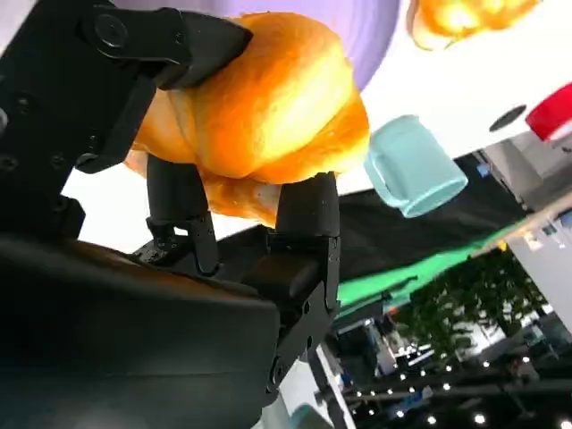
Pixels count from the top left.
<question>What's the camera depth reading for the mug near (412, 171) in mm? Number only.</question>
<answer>366</answer>
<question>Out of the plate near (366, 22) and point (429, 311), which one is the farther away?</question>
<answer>point (429, 311)</answer>
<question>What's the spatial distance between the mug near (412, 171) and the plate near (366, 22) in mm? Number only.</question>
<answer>177</answer>
